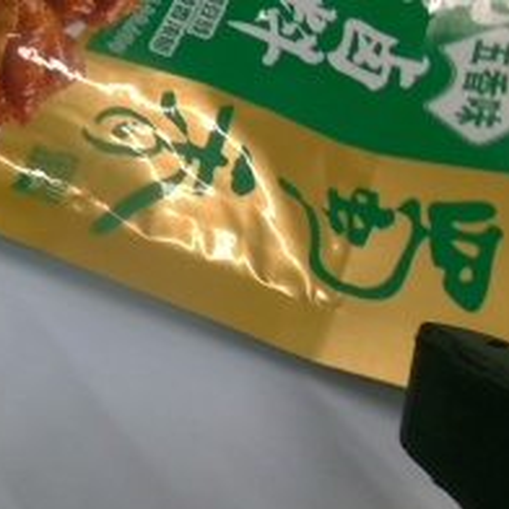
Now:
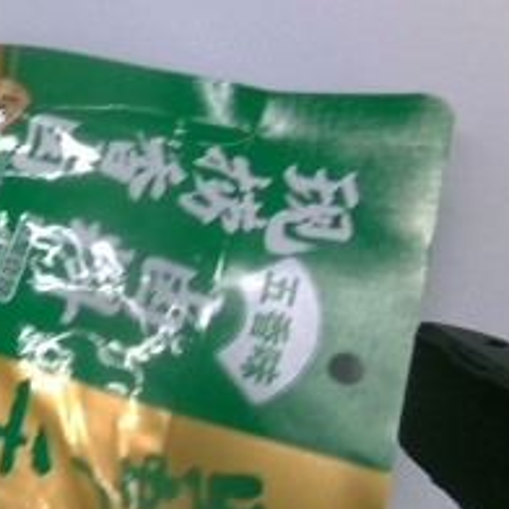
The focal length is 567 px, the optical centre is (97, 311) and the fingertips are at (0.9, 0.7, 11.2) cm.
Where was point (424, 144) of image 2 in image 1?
out of view
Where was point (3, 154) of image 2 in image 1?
out of view
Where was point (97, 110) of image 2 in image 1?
out of view
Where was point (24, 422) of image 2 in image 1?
[225, 143]
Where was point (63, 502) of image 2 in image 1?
[268, 220]
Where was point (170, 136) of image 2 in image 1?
out of view
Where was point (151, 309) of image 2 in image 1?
[353, 64]
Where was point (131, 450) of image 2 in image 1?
[337, 183]
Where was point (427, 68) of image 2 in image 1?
out of view
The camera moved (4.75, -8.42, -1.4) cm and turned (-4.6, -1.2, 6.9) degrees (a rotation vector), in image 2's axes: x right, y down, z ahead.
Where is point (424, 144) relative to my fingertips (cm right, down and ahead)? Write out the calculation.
In image 1: out of view, so can't triangulate
Depth by eye ≈ 15.4 cm
Right of the camera = (x - centre x) · depth / focal length = (424 - 97) · 15.4 / 567 = 8.9 cm
Down from the camera = (y - centre y) · depth / focal length = (144 - 311) · 15.4 / 567 = -4.5 cm
From the fingertips = (right, down, depth) - fingertips = (8.9, -4.5, 15.4) - (0.9, 0.7, 11.2) = (8.0, -5.2, 4.2) cm
Is that point where the fingertips would close? no
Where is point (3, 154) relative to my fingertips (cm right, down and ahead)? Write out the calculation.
In image 1: out of view, so can't triangulate
Depth by eye ≈ 17.5 cm
Right of the camera = (x - centre x) · depth / focal length = (3 - 97) · 17.5 / 567 = -2.9 cm
Down from the camera = (y - centre y) · depth / focal length = (154 - 311) · 17.5 / 567 = -4.8 cm
From the fingertips = (right, down, depth) - fingertips = (-2.9, -4.8, 17.5) - (0.9, 0.7, 11.2) = (-3.8, -5.5, 6.3) cm
Is that point where the fingertips would close? no
